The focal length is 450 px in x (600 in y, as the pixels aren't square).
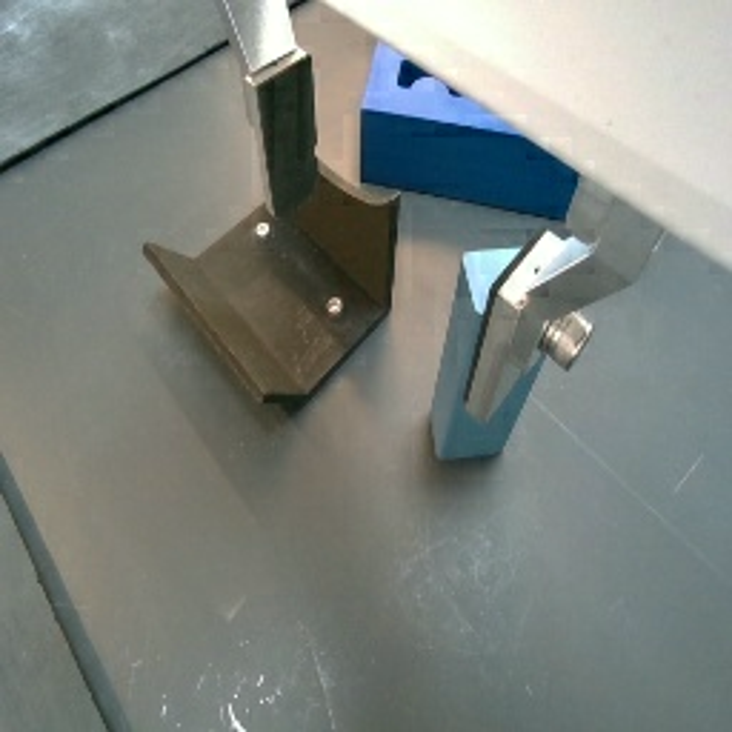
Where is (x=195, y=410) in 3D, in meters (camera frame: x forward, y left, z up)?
(0.270, 0.098, -0.020)

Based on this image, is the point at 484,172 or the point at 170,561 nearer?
the point at 170,561

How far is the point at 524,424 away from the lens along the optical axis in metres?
0.268

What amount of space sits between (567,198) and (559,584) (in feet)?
0.699

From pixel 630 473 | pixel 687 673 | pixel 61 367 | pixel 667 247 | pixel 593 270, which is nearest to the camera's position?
pixel 593 270

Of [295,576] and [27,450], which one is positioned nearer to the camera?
[295,576]

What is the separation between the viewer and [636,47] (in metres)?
0.059

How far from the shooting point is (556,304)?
4.27 inches

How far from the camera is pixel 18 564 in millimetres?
219

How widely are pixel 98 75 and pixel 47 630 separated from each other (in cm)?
37.0

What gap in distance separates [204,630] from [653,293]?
13.04 inches

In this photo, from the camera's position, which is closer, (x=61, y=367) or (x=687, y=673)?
(x=687, y=673)

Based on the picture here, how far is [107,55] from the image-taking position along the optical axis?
420 millimetres

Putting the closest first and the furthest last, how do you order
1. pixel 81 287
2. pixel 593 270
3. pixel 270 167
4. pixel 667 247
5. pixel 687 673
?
1. pixel 593 270
2. pixel 270 167
3. pixel 687 673
4. pixel 81 287
5. pixel 667 247

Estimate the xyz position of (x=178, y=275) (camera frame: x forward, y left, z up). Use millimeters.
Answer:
(273, 110, 41)

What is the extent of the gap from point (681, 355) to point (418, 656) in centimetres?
22.8

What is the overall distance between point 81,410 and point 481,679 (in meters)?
0.252

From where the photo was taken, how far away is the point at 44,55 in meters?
0.417

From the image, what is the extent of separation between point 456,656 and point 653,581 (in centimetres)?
10.9

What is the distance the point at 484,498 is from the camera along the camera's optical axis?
248mm

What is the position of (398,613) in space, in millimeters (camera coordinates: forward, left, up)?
(222, -21, -93)

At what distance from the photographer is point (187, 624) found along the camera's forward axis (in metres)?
0.219

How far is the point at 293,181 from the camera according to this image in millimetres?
171
